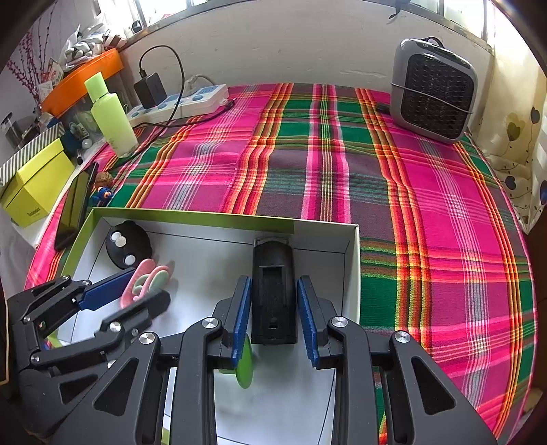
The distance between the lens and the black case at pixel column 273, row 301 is 110 millimeters.
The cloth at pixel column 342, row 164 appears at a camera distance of 188 millimeters.
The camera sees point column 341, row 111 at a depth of 251 millimeters.
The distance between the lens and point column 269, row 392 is 99 millimeters.
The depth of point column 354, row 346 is 64 millimeters.
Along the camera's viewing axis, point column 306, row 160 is 196 millimeters out.
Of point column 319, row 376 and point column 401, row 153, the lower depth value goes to point column 319, row 376.
